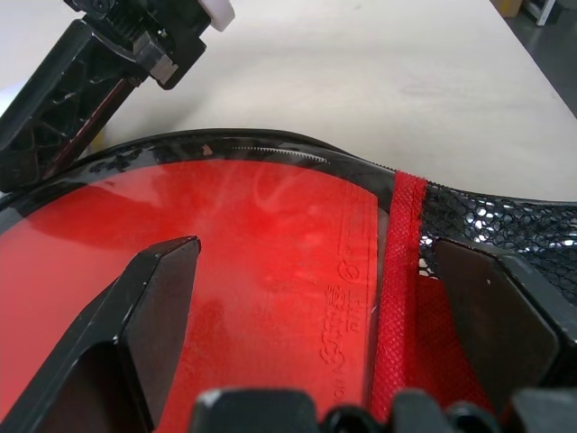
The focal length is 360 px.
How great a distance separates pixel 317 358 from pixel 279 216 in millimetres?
52

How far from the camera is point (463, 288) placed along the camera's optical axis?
0.281ft

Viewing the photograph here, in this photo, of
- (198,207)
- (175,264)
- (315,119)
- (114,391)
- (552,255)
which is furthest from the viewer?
(315,119)

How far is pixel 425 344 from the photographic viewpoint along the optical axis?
97 mm

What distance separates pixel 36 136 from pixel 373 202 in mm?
135

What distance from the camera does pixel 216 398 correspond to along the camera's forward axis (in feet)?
0.173

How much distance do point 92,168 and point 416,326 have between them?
14.2cm

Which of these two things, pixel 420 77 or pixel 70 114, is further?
pixel 420 77

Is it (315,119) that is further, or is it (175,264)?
(315,119)

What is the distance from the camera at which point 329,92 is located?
24.0 cm

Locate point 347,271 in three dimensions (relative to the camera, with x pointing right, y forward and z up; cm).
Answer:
(2.0, 11.9, -1.7)

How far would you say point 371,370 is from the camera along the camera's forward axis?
0.313ft

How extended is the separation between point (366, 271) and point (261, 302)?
3.6cm

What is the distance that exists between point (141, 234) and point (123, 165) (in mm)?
39

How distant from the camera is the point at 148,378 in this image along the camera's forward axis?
65 millimetres

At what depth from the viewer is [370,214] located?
0.134 metres

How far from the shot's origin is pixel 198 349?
0.107 m

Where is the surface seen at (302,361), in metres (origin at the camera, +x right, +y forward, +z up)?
(0.004, 0.100, -0.040)

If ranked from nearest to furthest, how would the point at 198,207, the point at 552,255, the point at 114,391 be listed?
the point at 114,391, the point at 552,255, the point at 198,207

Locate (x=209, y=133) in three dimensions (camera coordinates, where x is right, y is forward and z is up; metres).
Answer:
(-0.036, 0.163, 0.040)

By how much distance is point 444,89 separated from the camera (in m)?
0.233

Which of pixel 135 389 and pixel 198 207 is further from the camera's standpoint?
pixel 198 207

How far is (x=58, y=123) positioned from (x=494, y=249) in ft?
0.520
